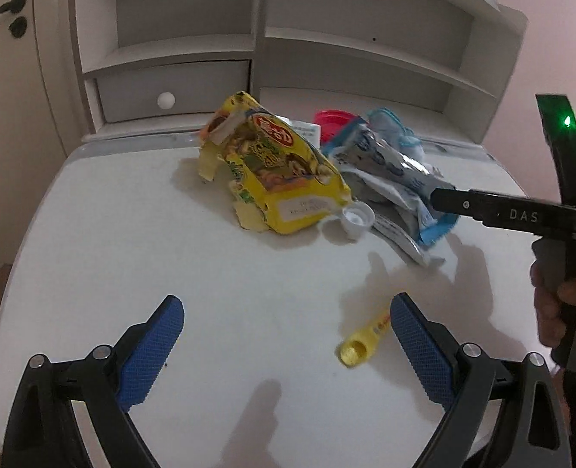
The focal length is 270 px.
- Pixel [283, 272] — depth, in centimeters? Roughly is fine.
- About 21 cm from the camera.
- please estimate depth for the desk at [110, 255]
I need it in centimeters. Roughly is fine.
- Looks like 20 cm.
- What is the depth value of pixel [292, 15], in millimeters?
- Approximately 353 mm.
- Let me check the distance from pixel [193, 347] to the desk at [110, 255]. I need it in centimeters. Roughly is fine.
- I get 12 cm.
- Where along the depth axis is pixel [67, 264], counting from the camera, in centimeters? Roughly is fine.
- Its depth is about 18 cm.
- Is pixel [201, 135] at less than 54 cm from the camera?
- yep
